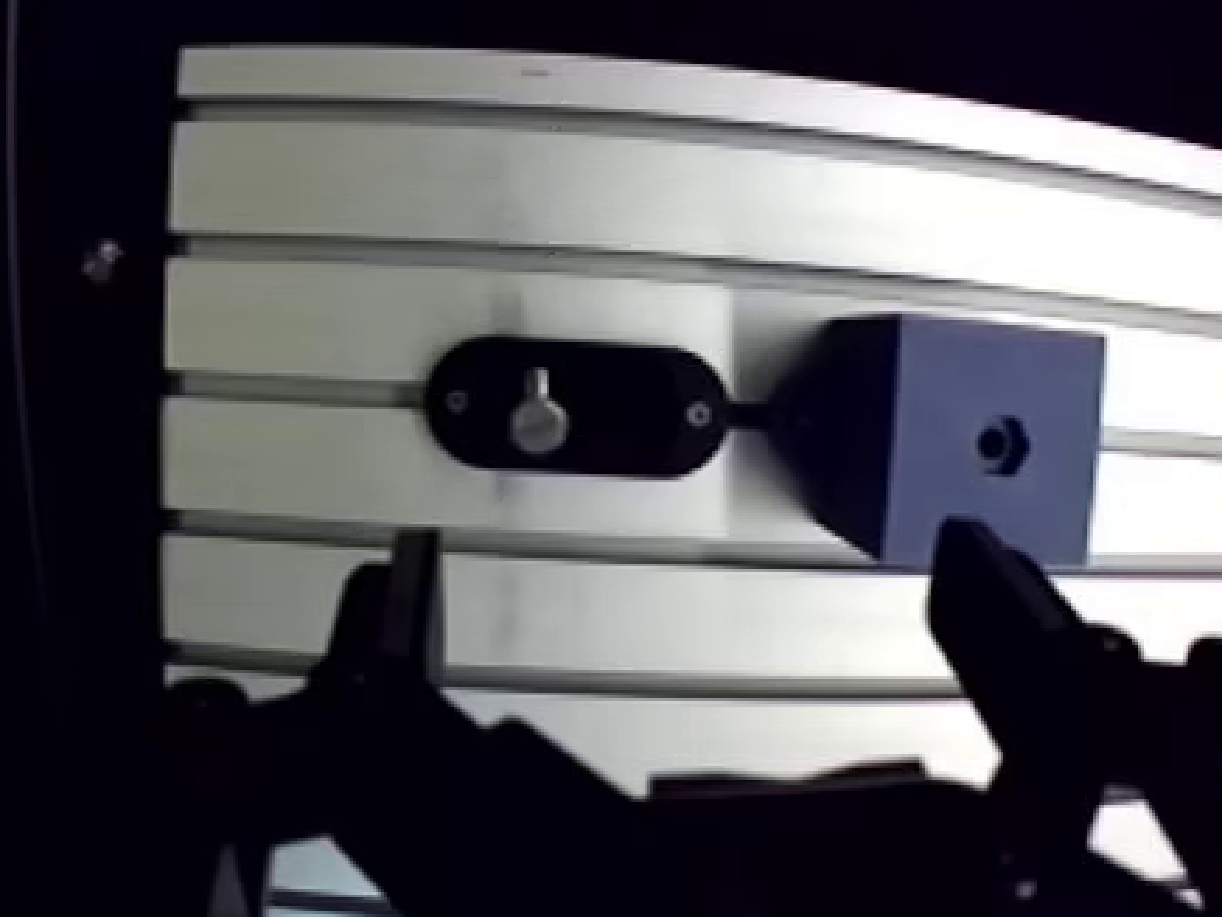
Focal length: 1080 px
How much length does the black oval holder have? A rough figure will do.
11 cm

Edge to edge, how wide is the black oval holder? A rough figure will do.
4 cm

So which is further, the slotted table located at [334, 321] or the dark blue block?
the slotted table

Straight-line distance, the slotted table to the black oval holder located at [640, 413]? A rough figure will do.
11 cm

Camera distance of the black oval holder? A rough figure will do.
36 cm

